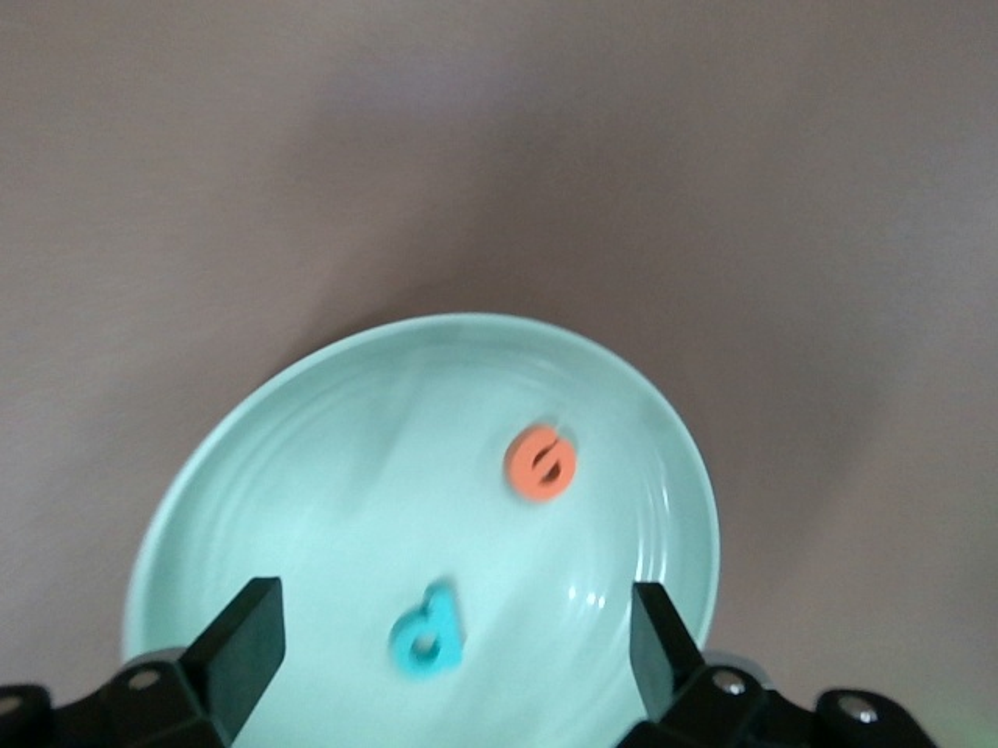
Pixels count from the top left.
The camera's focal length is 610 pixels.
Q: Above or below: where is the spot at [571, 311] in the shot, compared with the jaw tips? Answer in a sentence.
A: In the shot, the spot at [571, 311] is above the jaw tips.
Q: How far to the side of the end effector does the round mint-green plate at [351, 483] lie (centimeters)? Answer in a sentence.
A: The side offset from the fingertips to the round mint-green plate at [351, 483] works out to 4.0 cm to the left.
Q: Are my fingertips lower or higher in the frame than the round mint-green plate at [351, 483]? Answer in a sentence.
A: The fingertips are lower in the frame.
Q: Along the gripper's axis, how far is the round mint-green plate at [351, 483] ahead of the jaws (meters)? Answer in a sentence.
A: Depth-wise, along the approach, the round mint-green plate at [351, 483] lies in front of the fingers by 0.043 m.
